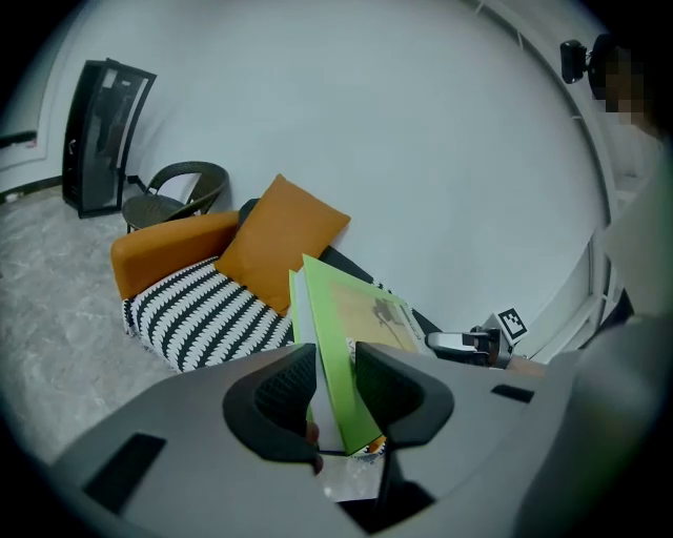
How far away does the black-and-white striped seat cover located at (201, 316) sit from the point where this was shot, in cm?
Roughly 42.4 centimeters from the viewpoint.
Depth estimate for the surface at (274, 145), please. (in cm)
Roughly 67.7 centimeters.
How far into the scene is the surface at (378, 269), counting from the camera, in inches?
About 33.4 inches from the camera.
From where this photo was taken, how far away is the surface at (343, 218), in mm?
719 millimeters.
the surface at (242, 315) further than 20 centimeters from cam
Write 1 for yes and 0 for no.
1
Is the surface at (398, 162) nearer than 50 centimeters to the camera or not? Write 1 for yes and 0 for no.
0
